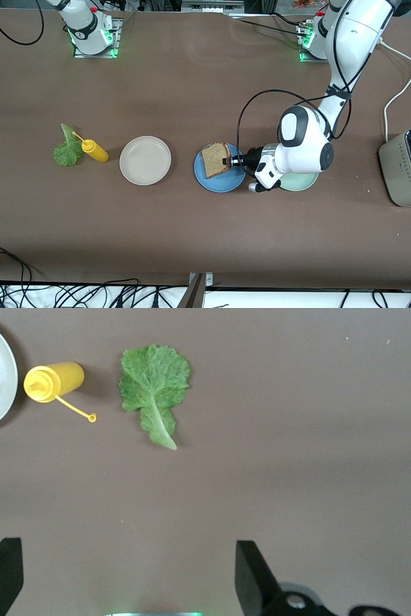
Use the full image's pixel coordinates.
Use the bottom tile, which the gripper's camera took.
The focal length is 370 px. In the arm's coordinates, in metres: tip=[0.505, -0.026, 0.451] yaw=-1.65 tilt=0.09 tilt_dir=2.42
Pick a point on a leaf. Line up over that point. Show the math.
Leaf: pixel (154, 383)
Going straight down, the gripper lands at: (161, 403)
Error right in the picture ≈ -0.010 m
Error up in the picture ≈ 0.033 m
Picture right, in the arm's axes = (cos(yaw), sin(yaw)) = (cos(-1.65), sin(-1.65)) = (-0.079, -0.997)
Picture up, in the arm's axes = (-sin(yaw), cos(yaw)) = (0.997, -0.079)
Move = error right * picture right + error up * picture up = -0.010 * (-0.079, -0.997) + 0.033 * (0.997, -0.079) = (0.034, 0.007) m
Goal = tip + move = (0.505, -0.026) + (0.034, 0.007) = (0.539, -0.019) m
Distance to move = sqrt(0.034^2 + 0.007^2) = 0.035 m
Lined up to begin with (within 0.02 m)? 0.035 >= 0.02, so no
